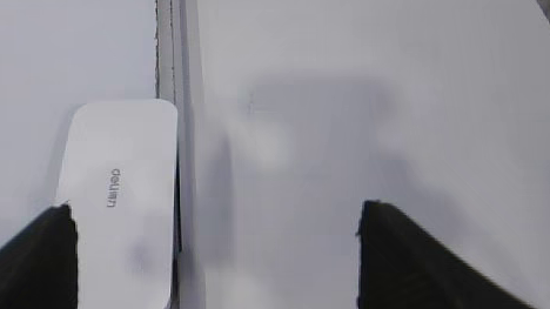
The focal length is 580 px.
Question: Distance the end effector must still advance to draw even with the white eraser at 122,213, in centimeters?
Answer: 14.2

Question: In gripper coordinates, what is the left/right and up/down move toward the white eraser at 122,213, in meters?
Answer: 0.044 left, 0.087 down

